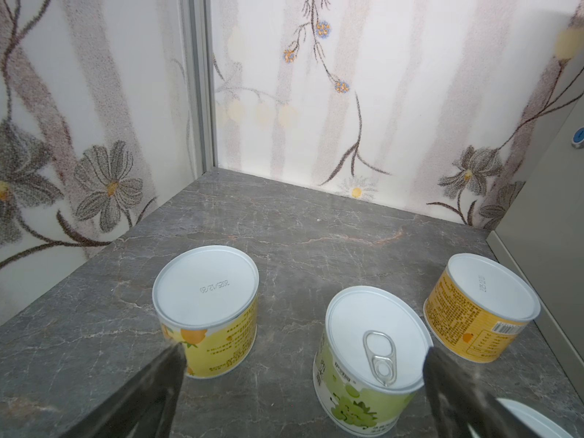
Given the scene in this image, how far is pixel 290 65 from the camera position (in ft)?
1.366

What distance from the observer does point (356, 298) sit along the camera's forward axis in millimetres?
191

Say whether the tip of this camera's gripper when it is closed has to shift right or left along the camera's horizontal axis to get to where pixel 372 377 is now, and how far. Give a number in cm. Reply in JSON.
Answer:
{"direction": "right", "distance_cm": 4.6}

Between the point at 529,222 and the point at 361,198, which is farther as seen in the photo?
the point at 361,198

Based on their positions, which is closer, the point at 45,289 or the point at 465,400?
the point at 465,400

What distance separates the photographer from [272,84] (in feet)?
1.432

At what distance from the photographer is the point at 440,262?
33.6 cm

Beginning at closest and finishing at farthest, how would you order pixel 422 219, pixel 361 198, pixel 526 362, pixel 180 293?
1. pixel 180 293
2. pixel 526 362
3. pixel 422 219
4. pixel 361 198

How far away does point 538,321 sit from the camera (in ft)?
0.870

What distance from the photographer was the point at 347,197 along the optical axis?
17.93 inches

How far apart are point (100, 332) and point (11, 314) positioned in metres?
0.120

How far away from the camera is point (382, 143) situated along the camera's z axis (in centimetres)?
44.2

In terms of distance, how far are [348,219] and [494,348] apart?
231 mm

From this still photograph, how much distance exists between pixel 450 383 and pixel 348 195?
1.449ft

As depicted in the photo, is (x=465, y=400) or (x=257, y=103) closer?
(x=465, y=400)

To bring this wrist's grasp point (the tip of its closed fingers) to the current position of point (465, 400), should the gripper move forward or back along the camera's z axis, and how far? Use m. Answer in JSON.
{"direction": "back", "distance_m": 0.027}

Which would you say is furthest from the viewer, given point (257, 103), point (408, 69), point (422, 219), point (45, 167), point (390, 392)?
point (257, 103)

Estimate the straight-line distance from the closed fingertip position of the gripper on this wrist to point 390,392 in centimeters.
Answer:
8.5

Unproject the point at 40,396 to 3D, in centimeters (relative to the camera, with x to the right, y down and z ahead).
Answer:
(-17.2, 11.3, 17.5)

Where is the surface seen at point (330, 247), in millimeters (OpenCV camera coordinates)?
(54, 36, 336)

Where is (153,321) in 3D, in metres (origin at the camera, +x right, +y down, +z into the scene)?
(-0.124, 0.086, 0.225)

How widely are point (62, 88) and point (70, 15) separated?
0.067 m

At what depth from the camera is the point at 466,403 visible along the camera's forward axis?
0.067m

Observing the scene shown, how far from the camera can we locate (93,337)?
0.686 feet

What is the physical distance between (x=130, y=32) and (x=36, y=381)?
35.1 cm

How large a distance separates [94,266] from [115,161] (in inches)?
5.49

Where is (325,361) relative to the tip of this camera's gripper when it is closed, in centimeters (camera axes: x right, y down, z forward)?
(2.1, 4.3, 7.7)
